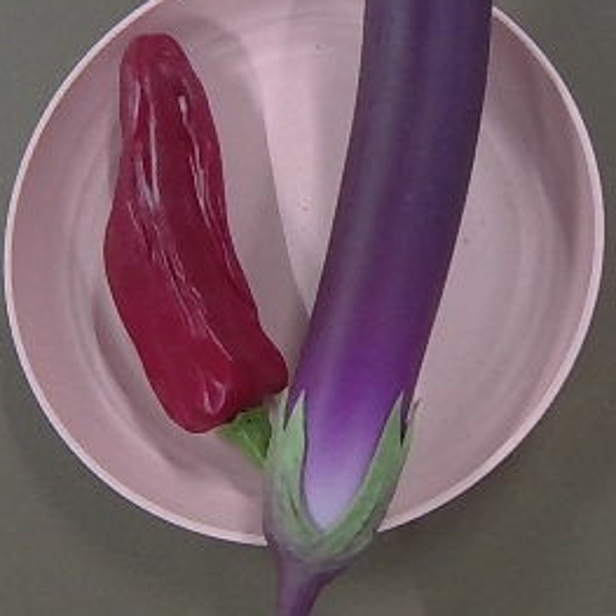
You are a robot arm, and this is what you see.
1. I'm about to grab the chili pepper at <211, 364>. How wide is it in centimeters? Roughly is fine. Number only.
4
2. What's the length of the vector from the pink plate at <270, 24> to the chili pepper at <211, 364> in centimeters? Roughly is fine. Number only.
13
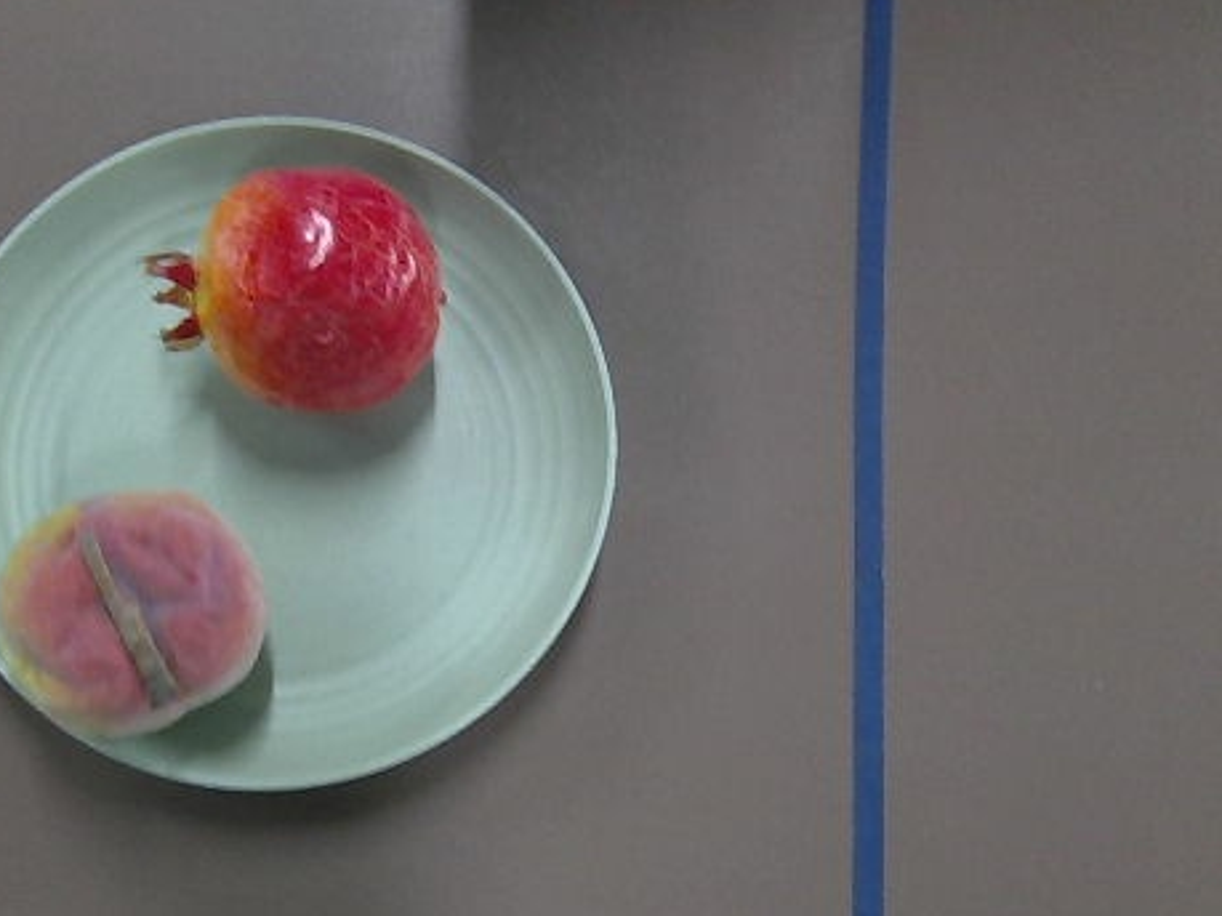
3. I'm about to grab the red fruit at <312, 294>. How wide is it in centimeters? Roughly is fine. Number only.
7
